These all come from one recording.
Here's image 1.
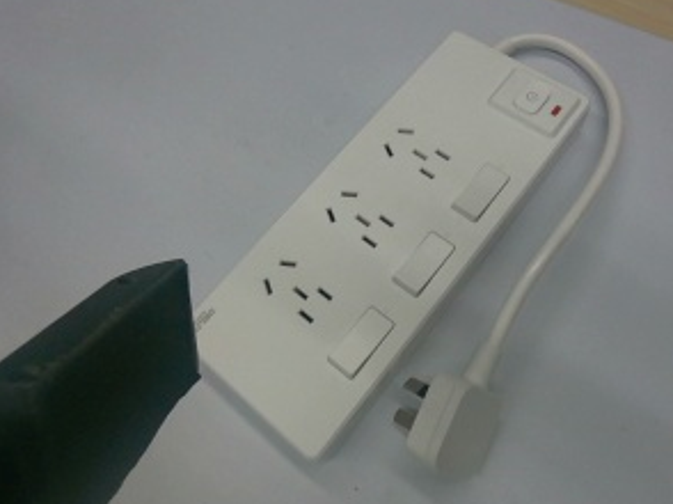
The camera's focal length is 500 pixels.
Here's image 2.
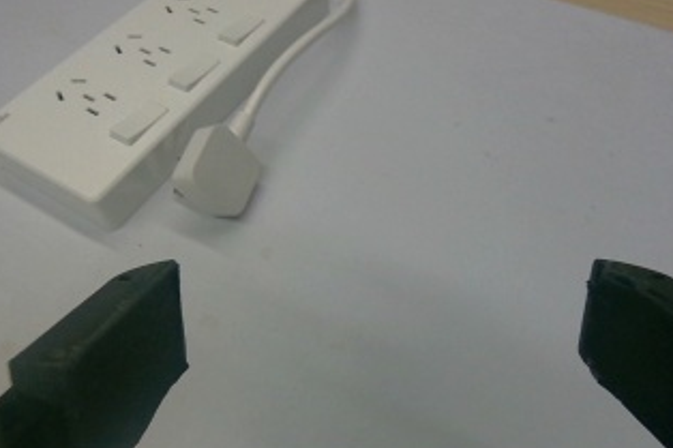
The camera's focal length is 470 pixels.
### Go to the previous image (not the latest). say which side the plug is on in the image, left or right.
right

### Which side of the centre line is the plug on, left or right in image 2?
left

